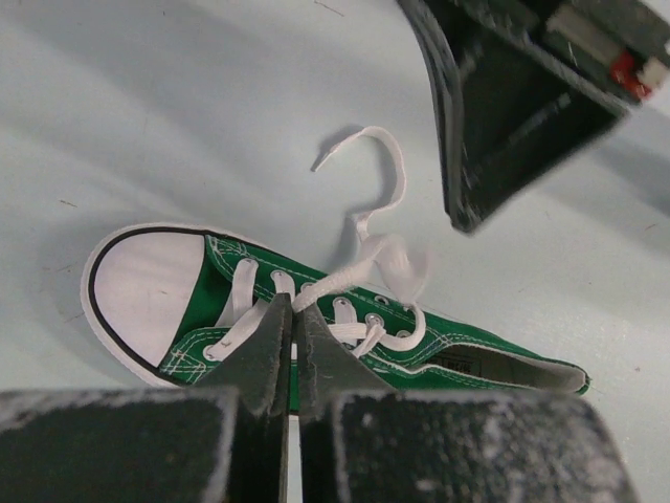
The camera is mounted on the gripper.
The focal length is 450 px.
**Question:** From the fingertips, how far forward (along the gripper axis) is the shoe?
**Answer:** 4.8 cm forward.

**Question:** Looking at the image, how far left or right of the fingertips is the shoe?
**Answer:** 5.8 cm left, more or less.

